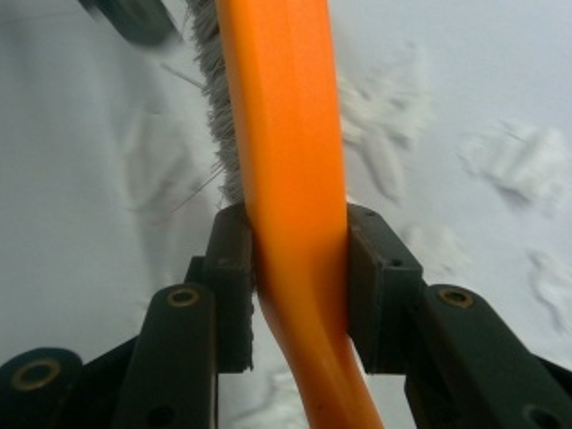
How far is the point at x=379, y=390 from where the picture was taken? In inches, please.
~7.3 inches
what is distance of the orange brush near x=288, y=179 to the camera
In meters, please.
~0.086 meters
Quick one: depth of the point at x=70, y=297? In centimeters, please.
~18.0 centimeters
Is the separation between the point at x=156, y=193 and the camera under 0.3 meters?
yep
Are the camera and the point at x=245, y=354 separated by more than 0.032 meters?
yep
